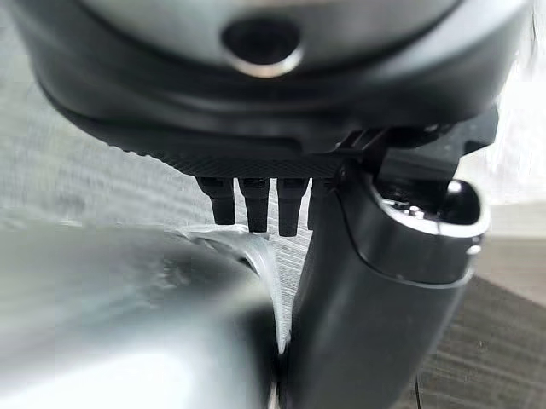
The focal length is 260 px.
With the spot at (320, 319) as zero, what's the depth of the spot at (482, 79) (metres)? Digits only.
-0.027
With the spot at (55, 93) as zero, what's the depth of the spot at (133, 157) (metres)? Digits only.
0.490
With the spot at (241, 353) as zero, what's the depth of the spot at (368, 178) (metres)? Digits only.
-0.028
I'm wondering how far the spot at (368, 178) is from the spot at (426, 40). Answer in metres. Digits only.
0.029
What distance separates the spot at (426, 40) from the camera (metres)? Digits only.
0.045
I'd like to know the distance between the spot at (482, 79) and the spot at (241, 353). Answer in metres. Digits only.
0.101
